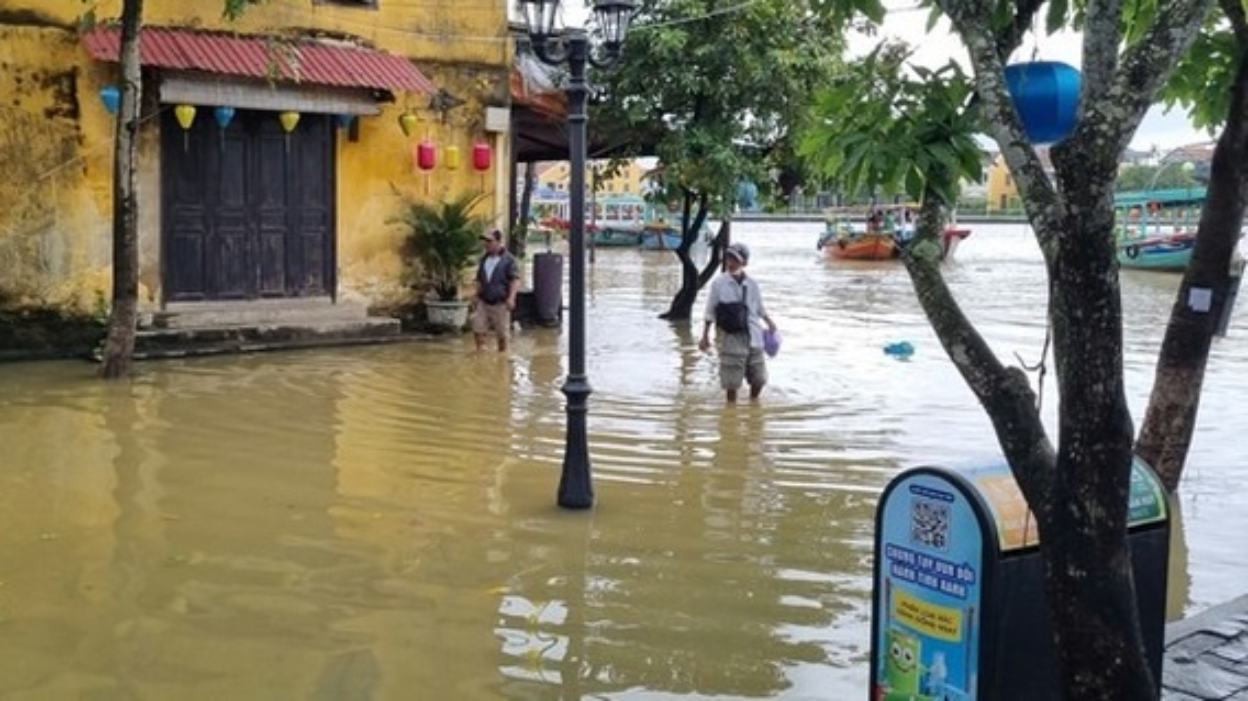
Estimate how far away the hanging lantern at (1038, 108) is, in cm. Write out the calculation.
Edges: (1042, 60), (1042, 145)
True size ~ 26.1 cm
Size in the image = 145 - 60 = 85 px
Focal length ~ 1190 px
Depth = focal length * true size / size in the image = 1190 * 26.1 / 85 = 365.4 cm
